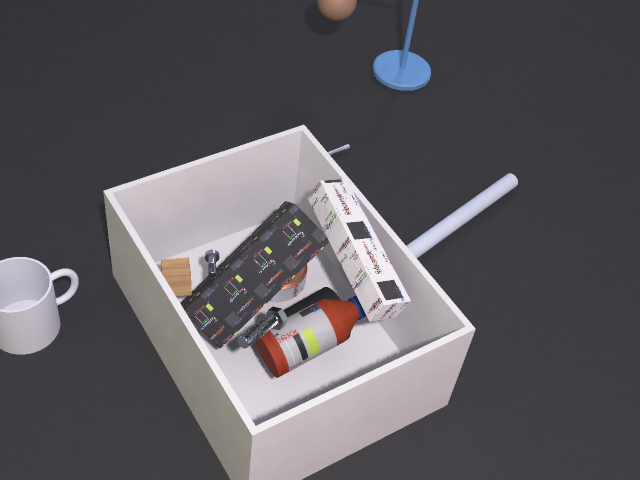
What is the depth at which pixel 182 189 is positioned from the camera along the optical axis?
1.242 m

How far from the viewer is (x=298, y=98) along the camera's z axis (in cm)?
159.9

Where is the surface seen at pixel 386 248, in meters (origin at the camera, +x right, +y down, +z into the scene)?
(0.086, 0.011, 1.192)

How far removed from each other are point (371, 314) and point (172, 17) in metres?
0.853

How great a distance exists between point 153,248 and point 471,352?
0.468 meters

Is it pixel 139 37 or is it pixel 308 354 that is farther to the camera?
pixel 139 37

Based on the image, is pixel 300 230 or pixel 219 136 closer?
pixel 300 230

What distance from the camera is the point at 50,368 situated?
1.191 meters

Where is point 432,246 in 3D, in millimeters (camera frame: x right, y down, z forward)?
(169, 10, 1381)

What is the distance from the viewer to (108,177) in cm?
142.9

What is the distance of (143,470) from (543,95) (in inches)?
39.22

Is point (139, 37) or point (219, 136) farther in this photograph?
point (139, 37)

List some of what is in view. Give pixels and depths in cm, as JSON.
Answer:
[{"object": "block", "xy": [177, 275], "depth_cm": 119.0}, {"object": "bolt", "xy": [263, 328], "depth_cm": 109.5}]

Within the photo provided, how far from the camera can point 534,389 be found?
1.241 metres

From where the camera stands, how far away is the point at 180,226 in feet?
4.247

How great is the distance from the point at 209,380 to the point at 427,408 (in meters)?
0.305

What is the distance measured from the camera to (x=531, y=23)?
1.820 metres

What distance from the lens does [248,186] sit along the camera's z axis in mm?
1314
